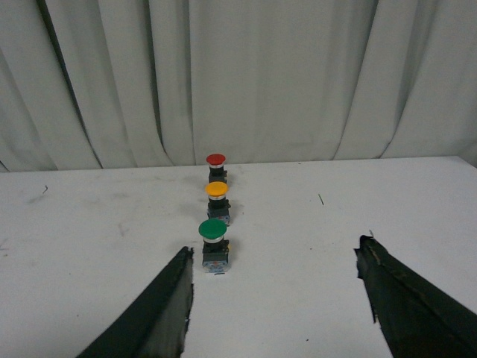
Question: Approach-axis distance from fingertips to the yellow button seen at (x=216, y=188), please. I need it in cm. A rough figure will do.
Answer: 34 cm forward.

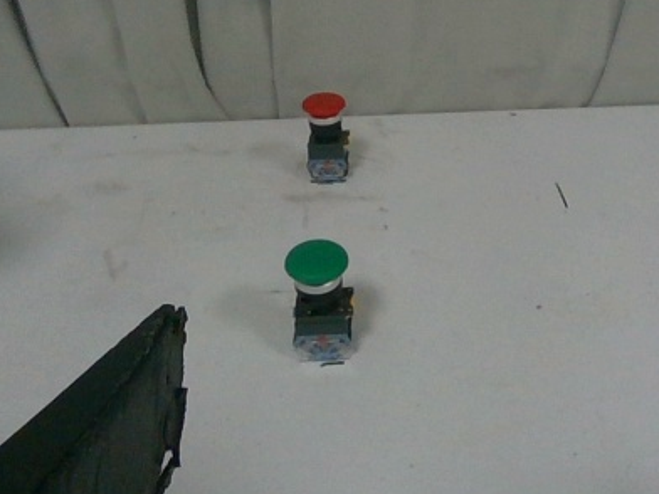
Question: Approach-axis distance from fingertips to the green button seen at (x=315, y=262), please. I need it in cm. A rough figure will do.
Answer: 24 cm forward.

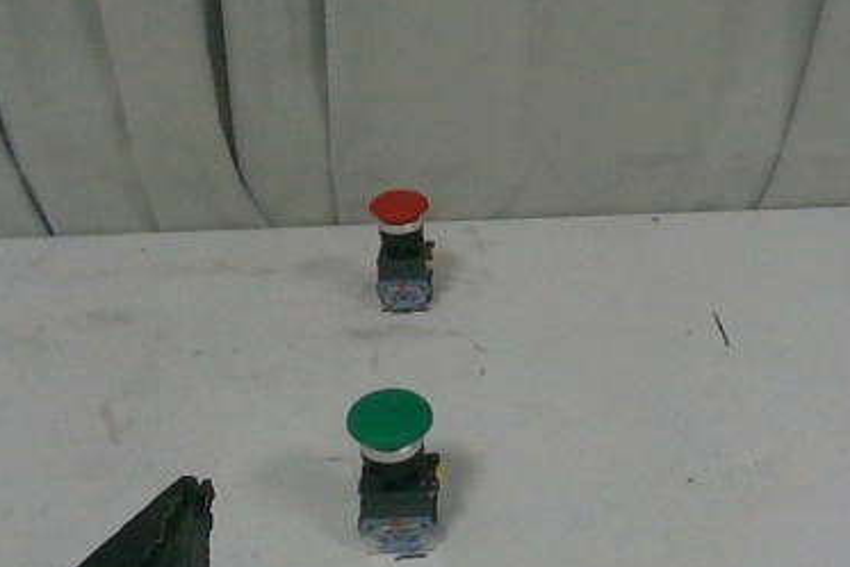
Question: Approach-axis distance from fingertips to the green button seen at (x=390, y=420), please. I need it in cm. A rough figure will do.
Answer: 24 cm forward.

